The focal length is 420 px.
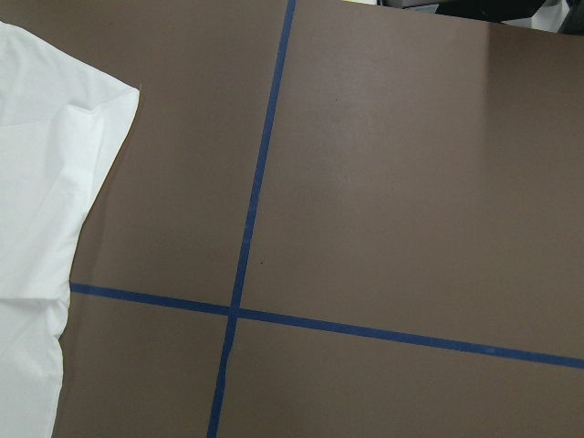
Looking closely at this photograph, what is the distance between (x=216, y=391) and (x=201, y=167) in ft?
0.805

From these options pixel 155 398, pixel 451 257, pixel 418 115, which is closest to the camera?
pixel 155 398

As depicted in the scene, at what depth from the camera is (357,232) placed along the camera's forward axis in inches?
18.74

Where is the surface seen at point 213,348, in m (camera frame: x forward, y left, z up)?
(0.447, 0.084, -0.138)

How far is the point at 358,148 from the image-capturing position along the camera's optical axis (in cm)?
49.6

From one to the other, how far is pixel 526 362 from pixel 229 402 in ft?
1.049

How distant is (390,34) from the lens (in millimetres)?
526

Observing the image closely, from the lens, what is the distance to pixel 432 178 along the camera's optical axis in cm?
49.1

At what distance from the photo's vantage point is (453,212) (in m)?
0.483

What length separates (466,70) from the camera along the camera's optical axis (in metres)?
0.518

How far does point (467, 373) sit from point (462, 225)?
6.31 inches

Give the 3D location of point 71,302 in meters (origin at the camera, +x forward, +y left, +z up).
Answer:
(0.453, 0.238, -0.091)

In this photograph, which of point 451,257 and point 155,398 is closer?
point 155,398

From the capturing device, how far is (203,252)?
46.7 cm

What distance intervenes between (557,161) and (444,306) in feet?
0.730

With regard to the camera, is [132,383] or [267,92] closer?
[132,383]

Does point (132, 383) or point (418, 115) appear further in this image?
point (418, 115)

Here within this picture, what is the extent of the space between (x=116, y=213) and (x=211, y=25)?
0.848ft

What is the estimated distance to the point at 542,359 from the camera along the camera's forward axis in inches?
17.86

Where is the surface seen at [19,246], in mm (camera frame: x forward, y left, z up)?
(461, 300, -32)

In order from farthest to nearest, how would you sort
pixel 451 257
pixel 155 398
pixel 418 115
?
pixel 418 115, pixel 451 257, pixel 155 398

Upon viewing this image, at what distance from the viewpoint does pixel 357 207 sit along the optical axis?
482mm

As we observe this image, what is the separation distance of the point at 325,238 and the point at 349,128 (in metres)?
0.136
